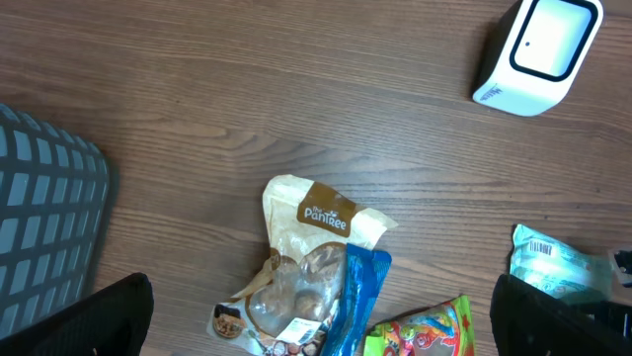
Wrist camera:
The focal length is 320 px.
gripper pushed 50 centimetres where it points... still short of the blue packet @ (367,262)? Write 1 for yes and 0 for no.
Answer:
0
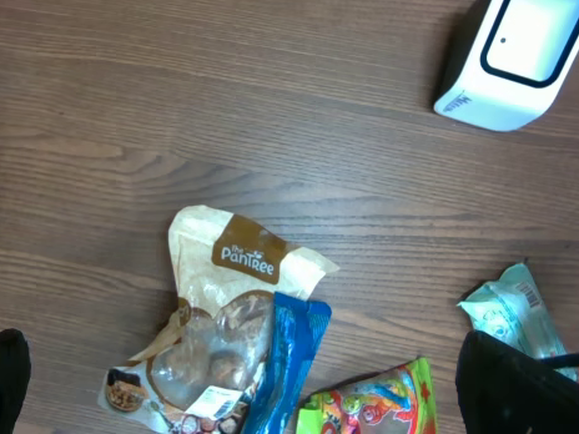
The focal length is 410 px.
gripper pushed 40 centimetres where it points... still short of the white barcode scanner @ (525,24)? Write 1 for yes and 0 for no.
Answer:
0
